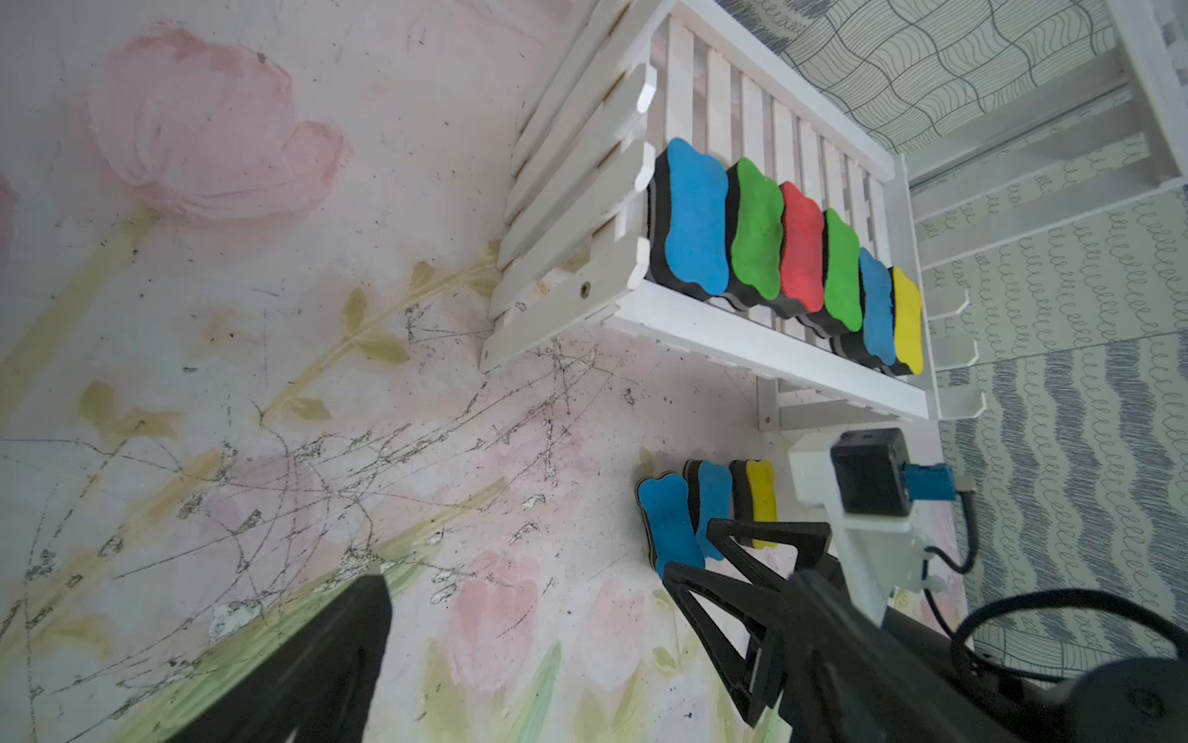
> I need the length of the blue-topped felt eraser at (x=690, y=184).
7.2 cm
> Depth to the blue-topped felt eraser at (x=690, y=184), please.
19.6 cm
